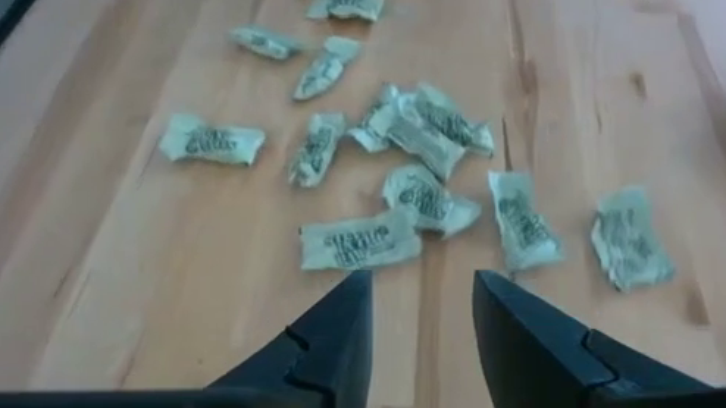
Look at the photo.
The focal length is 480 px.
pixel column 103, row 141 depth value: 11.9 in
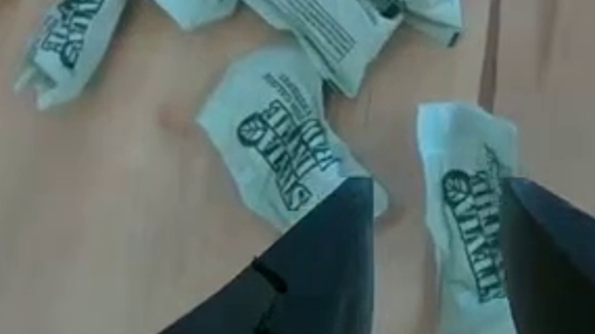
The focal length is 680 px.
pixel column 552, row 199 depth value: 3.7 in
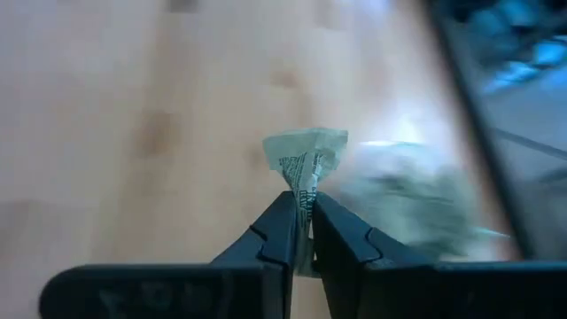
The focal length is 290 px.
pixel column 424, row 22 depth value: 16.5 in
